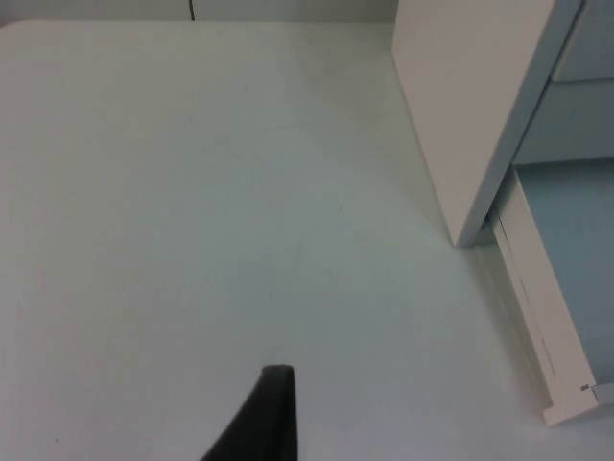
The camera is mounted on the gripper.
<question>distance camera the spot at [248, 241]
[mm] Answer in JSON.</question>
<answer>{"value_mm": 485}</answer>
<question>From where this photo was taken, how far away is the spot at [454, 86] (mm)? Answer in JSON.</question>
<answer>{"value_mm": 457}</answer>
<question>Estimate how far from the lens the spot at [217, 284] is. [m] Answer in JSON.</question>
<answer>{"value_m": 0.460}</answer>
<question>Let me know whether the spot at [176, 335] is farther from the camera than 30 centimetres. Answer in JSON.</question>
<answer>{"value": true}</answer>
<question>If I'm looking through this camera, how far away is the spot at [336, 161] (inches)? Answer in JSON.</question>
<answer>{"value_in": 21.3}</answer>
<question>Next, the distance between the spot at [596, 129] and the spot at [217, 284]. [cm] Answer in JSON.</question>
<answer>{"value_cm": 29.1}</answer>
